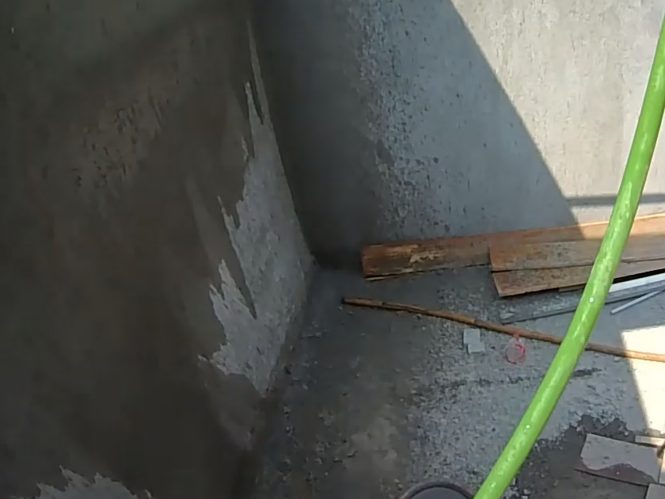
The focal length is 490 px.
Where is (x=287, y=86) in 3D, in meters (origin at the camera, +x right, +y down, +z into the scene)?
(-0.232, -0.734, 2.167)

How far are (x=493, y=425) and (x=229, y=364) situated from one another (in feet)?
3.335

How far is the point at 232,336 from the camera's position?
179.6 cm

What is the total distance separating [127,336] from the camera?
3.991 feet

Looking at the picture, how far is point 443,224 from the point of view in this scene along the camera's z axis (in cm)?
246.8

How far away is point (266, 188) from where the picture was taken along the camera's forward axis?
7.086 ft

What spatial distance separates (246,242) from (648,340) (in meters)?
1.811

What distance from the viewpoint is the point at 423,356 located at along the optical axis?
2.185 meters

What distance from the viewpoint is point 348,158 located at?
2.330 m

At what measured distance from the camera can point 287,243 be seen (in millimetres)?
2337

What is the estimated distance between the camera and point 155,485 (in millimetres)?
1211

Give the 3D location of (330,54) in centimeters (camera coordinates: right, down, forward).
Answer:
(-4.0, -85.6, 206.8)

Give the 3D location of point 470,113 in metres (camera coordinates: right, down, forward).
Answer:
(0.622, -0.623, 2.104)

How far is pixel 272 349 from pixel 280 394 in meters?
0.208

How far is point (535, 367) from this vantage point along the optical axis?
1917 millimetres
